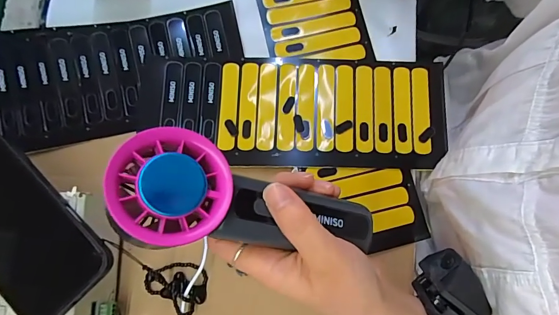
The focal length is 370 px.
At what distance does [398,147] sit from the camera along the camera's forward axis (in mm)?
354

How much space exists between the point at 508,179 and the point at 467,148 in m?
0.04

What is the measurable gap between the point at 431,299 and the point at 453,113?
0.887ft

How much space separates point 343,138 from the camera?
14.08 inches

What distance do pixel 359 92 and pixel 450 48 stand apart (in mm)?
747

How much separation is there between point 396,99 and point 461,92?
115 mm

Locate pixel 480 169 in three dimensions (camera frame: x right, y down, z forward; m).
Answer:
(0.150, 0.009, 0.260)

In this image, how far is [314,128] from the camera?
0.36 m

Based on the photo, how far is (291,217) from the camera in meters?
0.20

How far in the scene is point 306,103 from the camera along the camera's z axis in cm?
36.8

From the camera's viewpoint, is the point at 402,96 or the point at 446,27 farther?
the point at 446,27

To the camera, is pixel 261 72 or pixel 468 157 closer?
pixel 468 157

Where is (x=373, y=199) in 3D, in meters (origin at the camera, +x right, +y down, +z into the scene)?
(0.091, 0.040, 0.345)

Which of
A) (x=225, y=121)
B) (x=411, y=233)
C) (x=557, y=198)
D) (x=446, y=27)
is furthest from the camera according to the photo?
(x=446, y=27)

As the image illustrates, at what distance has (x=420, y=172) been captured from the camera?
13.61 inches

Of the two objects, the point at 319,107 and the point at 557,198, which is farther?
the point at 319,107

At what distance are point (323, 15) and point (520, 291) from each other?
313mm

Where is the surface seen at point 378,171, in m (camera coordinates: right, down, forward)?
(0.097, 0.014, 0.350)

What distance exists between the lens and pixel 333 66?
1.239 feet

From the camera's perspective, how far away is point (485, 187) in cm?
25.1

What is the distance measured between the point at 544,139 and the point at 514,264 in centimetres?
8.4

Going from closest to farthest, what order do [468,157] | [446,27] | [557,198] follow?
[557,198] → [468,157] → [446,27]

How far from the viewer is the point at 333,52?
0.38 meters
